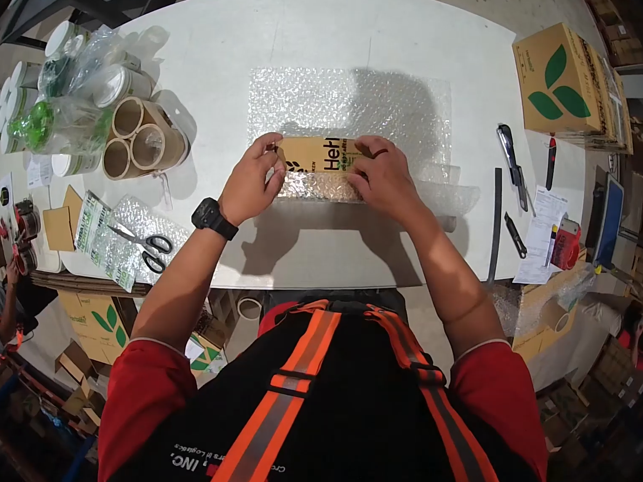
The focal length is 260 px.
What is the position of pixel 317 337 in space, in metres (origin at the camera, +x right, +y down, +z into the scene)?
(-0.005, 0.119, 0.304)

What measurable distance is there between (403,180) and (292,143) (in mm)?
182

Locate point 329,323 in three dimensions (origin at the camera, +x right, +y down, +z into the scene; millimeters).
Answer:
(11, 110, 333)

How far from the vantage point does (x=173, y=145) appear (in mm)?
410

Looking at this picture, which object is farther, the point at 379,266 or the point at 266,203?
the point at 379,266

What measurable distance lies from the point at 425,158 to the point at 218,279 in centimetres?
53.4

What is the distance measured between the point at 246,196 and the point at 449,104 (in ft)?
1.63

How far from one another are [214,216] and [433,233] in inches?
11.73

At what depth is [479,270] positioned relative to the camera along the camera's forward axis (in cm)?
59.0

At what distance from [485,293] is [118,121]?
70.5 cm

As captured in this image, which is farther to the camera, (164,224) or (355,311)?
(164,224)

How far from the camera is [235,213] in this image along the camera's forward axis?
344mm

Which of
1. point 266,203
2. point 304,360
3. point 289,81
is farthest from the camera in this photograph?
point 289,81

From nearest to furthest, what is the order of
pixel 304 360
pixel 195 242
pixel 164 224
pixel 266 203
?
pixel 304 360 → pixel 195 242 → pixel 266 203 → pixel 164 224

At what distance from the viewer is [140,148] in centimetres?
39.0

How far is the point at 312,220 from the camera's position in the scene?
0.54 meters

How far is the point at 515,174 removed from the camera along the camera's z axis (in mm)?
515

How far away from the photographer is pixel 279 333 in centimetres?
38.4

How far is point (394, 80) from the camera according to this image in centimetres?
46.4

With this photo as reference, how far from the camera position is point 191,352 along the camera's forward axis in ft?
2.31

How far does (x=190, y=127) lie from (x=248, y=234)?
27.3 centimetres

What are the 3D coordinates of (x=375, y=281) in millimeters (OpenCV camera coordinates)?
(123, 92, 579)

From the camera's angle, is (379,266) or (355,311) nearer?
(355,311)
